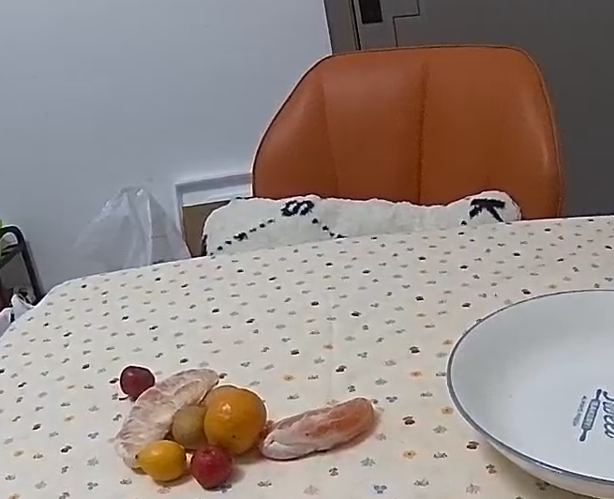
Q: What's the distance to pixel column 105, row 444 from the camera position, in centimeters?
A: 43.9 centimeters
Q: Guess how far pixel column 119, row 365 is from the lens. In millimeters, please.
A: 543 millimeters
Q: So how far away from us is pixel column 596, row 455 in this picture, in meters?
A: 0.348 meters
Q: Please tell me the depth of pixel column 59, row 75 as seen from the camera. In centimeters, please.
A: 188.4 centimeters
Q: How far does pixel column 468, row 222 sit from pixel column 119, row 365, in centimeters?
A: 50.7 centimeters
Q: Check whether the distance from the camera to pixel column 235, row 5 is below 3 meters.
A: Yes
